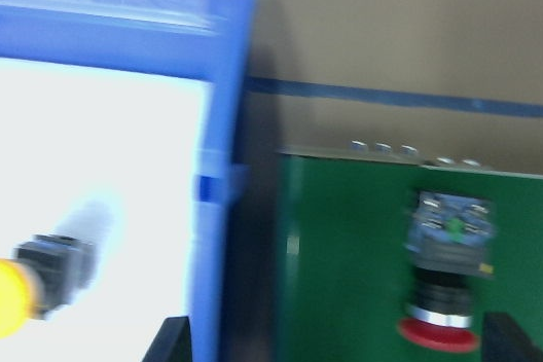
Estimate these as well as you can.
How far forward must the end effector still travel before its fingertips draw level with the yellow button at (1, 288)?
About 6 cm
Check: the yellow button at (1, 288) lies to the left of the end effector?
Yes
